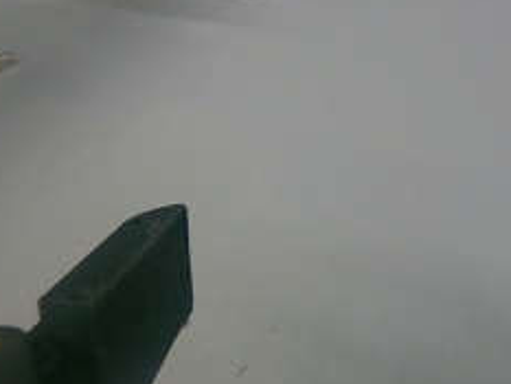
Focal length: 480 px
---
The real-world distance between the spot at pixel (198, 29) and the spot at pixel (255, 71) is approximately 3 inches.
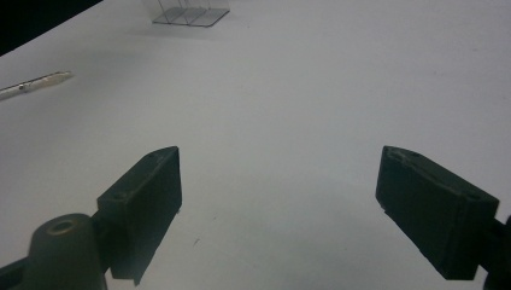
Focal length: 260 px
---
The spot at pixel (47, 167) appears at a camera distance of 10 inches.
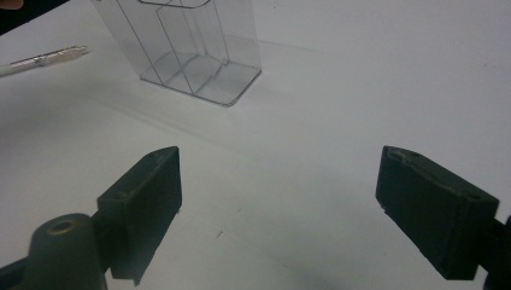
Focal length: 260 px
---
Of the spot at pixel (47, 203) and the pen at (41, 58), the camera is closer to the spot at pixel (47, 203).
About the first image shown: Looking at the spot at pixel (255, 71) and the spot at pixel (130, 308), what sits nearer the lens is the spot at pixel (130, 308).
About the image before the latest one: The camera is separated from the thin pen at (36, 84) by 14 inches.
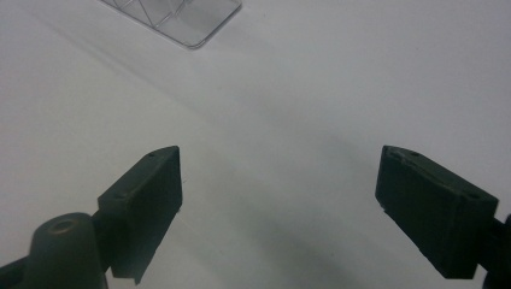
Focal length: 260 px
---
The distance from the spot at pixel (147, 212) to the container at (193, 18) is 7 inches.
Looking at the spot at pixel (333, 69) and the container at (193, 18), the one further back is the container at (193, 18).
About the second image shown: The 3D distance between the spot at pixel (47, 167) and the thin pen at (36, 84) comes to 7 inches.
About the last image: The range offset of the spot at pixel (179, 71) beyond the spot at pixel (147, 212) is 4 inches.
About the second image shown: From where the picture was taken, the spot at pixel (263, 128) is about 9 inches away.
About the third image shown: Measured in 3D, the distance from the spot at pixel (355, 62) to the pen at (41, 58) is 15 inches.
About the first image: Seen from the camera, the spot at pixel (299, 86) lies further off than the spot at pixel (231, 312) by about 3 inches.
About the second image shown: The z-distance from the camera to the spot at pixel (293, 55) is 12 inches.
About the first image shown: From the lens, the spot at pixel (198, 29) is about 14 inches away.
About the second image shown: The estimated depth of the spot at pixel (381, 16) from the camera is 13 inches.
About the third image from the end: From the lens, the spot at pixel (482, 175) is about 7 inches away.
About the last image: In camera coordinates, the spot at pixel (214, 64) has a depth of 7 inches.
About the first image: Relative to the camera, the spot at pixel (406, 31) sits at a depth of 11 inches.
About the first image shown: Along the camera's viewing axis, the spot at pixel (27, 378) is 2 inches out.
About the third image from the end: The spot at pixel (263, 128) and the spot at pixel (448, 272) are 7 inches apart.
